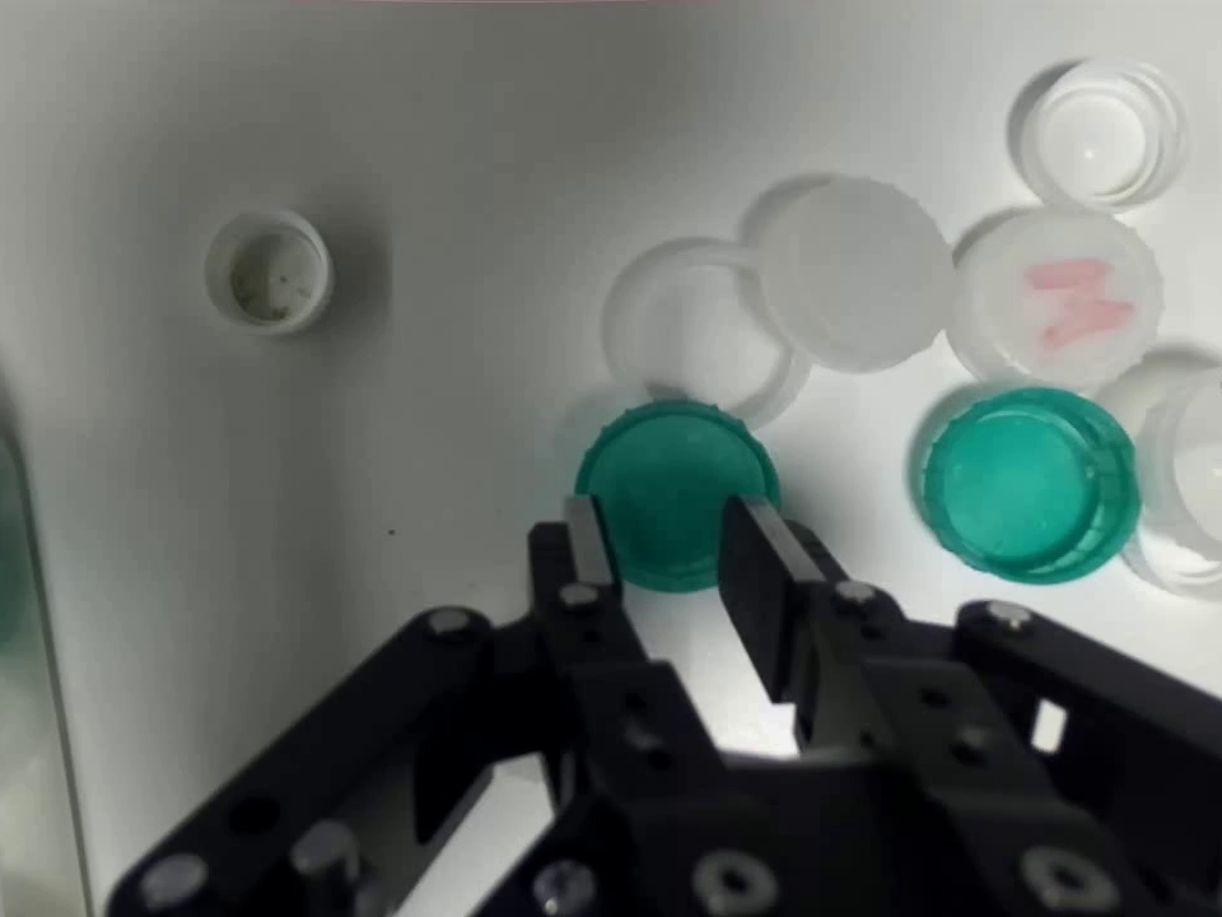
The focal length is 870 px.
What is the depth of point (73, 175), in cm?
19.8
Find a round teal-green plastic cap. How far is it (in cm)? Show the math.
Pixel: (1031, 504)
Endpoints: (1015, 389), (1040, 584)
Size in pixels = √((1040 - 1015)² + (584 - 389)²) = 197 px
Actual size ≈ 4.1 cm
Distance from the camera = focal length × actual size / size in pixels = 870 × 4.1 / 197 = 18.1 cm
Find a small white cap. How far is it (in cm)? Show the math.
Pixel: (267, 265)
Endpoints: (204, 273), (332, 273)
Size in pixels = 332 - 204 = 128 px
Actual size ≈ 2.9 cm
Distance from the camera = focal length × actual size / size in pixels = 870 × 2.9 / 128 = 19.7 cm
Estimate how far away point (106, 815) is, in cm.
19.4
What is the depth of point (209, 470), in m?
0.195
